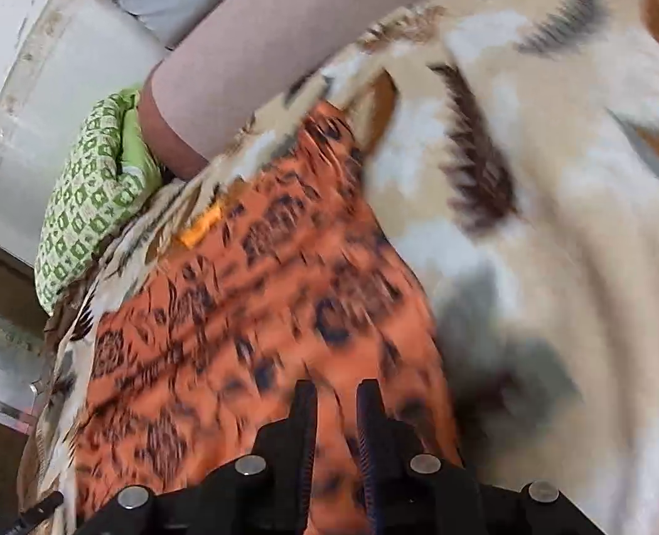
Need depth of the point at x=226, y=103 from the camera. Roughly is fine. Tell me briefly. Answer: About 65cm from the camera.
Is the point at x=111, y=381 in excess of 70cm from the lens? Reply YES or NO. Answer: NO
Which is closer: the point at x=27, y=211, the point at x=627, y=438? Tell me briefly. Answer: The point at x=627, y=438, I think.
